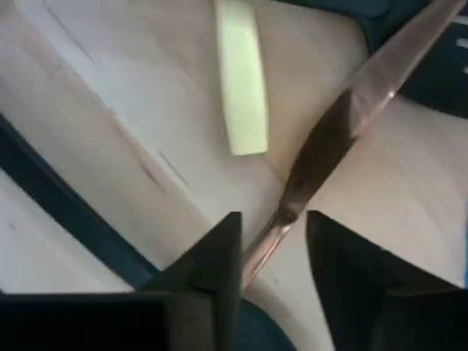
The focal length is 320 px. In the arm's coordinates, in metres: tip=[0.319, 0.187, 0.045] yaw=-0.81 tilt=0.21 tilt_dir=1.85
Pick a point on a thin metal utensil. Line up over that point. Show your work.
Thin metal utensil: at (331, 155)
Spot straight below the gripper: (290, 187)
Offset right in the image: about 0.018 m
Offset up in the image: about 0.016 m
Image right, in the arm's axes = (cos(yaw), sin(yaw)) = (cos(-0.81), sin(-0.81)) = (0.689, -0.724)
Image up, in the arm's axes = (-sin(yaw), cos(yaw)) = (0.724, 0.689)
Move = offset right * image right + offset up * image up = 0.018 * (0.689, -0.724) + 0.016 * (0.724, 0.689) = (0.024, -0.002) m
Target = tip + move = (0.319, 0.187) + (0.024, -0.002) = (0.343, 0.185) m
Length of the move = sqrt(0.024^2 + (-0.002)^2) = 0.024 m
Already lined up (within 0.02 m)? 0.024 >= 0.02, so no
